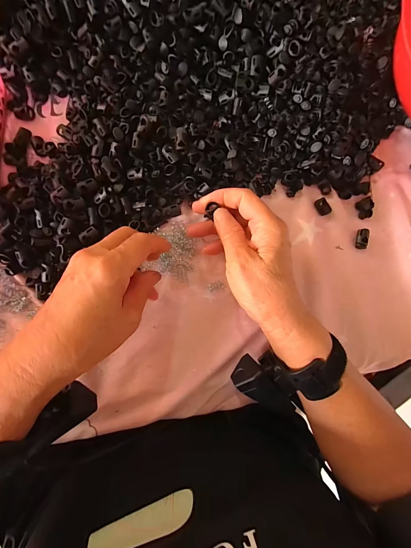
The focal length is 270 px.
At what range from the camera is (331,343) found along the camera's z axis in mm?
232

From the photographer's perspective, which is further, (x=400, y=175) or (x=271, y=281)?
(x=400, y=175)

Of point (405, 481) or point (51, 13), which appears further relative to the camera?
point (51, 13)

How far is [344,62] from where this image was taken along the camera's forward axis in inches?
10.89

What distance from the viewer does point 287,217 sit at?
1.013 feet

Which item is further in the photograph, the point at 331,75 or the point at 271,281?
the point at 331,75

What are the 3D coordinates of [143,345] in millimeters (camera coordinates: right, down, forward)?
(-66, 77, 285)

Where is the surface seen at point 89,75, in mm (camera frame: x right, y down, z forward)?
(-128, -220, 295)

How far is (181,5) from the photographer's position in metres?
0.27

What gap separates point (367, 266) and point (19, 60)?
0.45 meters

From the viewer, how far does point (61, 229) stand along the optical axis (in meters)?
0.26

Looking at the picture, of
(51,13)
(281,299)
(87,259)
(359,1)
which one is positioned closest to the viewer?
(87,259)

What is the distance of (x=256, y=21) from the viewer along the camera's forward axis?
0.908 feet

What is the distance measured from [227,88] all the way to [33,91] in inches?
8.61

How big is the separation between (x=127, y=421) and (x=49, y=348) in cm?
15.7

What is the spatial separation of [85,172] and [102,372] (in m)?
0.21

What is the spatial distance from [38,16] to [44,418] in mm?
388

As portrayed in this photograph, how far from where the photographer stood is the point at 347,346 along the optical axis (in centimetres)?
30.1

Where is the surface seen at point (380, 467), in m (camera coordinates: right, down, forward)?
(0.152, 0.169, 0.232)

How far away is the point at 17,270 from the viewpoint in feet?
0.90

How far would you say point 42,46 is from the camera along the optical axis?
0.942ft

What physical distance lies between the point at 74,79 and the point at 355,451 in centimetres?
47.7

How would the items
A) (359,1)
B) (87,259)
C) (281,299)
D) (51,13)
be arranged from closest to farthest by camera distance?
(87,259) < (281,299) < (51,13) < (359,1)
